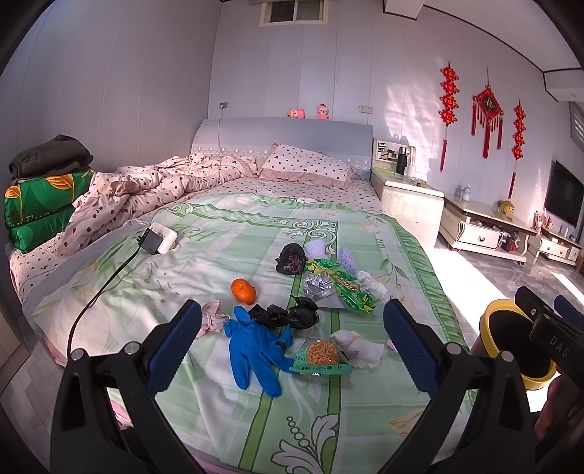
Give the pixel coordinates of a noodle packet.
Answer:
(321, 359)

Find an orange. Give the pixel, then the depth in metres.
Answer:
[243, 290], 0.417 metres

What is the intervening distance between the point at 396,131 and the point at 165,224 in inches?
94.45

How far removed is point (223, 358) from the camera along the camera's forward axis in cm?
28.4

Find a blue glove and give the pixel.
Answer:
(252, 350)

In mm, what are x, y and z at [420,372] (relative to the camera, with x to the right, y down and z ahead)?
(49, 52, 64)

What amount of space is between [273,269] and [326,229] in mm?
303

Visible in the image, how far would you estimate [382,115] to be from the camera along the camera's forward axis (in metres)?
2.072

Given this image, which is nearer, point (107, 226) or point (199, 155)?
point (107, 226)

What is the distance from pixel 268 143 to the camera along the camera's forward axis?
2.130 metres

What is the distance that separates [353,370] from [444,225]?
7.872 feet

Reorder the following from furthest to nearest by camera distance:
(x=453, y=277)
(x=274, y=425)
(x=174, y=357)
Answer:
(x=453, y=277)
(x=274, y=425)
(x=174, y=357)

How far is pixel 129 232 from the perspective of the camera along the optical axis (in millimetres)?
685

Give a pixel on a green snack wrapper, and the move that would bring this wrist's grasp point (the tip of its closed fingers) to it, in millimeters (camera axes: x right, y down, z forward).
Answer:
[343, 284], offset (92, 53, 268)

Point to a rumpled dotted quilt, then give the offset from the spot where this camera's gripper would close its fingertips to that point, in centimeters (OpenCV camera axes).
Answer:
(146, 189), offset (-86.1, -31.0, 95.8)

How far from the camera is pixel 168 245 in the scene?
1.923 feet

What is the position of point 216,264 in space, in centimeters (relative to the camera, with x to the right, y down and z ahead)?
(-19.2, 7.0, 54.0)

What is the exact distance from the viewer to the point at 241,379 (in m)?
0.239

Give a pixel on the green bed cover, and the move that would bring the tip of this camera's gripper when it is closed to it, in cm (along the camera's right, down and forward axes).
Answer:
(219, 262), offset (-18.9, 3.2, 41.8)

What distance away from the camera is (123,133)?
1.331 m

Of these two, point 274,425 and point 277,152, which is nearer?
point 274,425

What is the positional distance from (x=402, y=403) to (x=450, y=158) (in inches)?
108.03

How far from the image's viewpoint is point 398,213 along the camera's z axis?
52.89 inches
